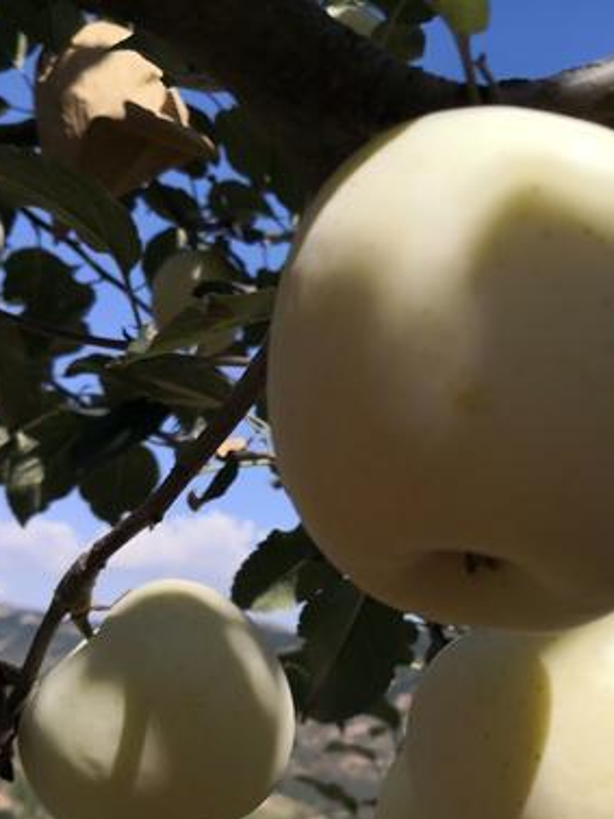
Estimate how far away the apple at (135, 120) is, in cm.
37.7
